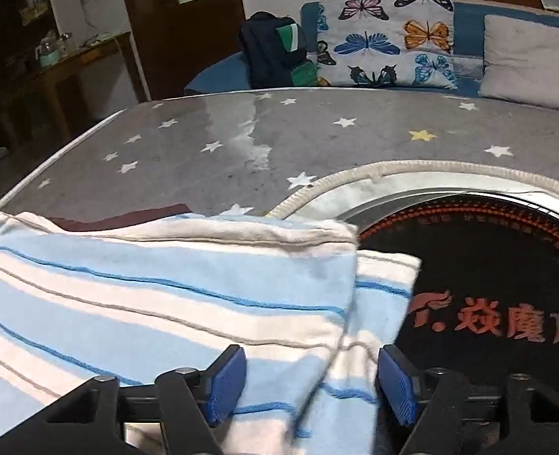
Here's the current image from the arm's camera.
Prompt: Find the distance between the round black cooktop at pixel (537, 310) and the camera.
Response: Approx. 160 mm.

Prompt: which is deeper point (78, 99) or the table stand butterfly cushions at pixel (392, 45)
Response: Point (78, 99).

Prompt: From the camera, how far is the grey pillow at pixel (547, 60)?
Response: Approx. 1137 mm.

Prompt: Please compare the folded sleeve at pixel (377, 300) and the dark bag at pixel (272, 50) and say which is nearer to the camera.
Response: The folded sleeve.

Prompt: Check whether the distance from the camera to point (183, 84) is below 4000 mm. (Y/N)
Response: Y.

